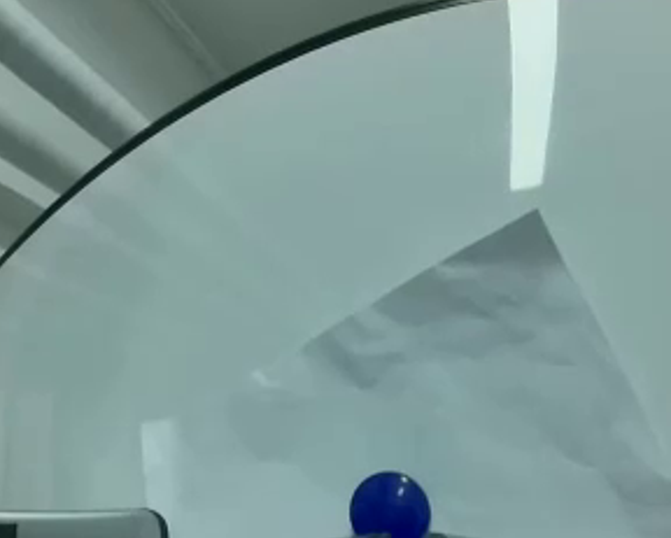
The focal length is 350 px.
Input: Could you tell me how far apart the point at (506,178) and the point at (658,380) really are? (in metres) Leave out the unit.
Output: 0.107
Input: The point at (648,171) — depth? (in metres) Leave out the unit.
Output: 0.124
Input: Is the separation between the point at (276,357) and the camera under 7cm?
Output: No.
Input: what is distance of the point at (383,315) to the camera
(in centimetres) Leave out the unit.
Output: 14.2
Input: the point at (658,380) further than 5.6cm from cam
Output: Yes.
